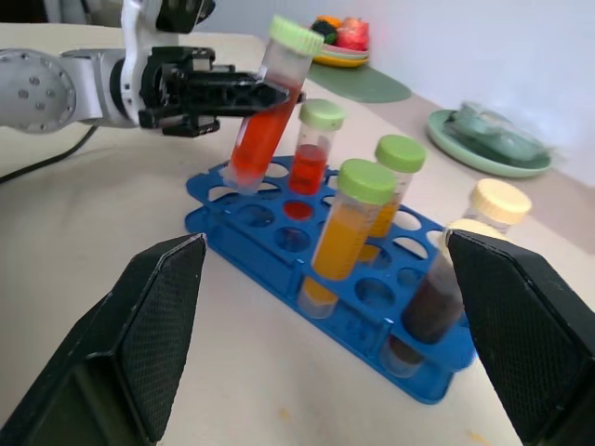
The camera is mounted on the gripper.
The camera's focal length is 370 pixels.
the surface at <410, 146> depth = 25 cm
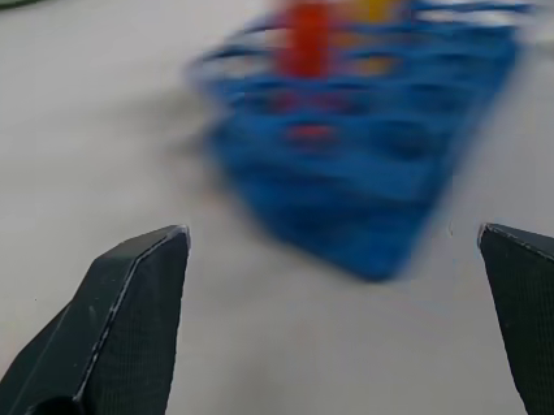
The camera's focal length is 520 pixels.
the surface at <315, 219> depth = 23 cm
